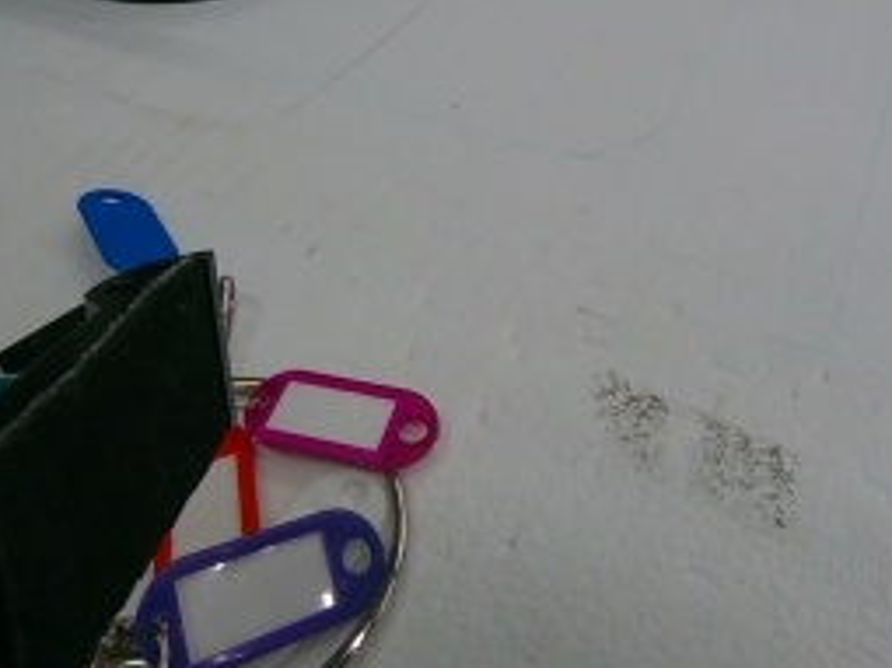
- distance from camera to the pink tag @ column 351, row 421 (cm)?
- 18 centimetres
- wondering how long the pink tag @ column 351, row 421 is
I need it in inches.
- 2 inches
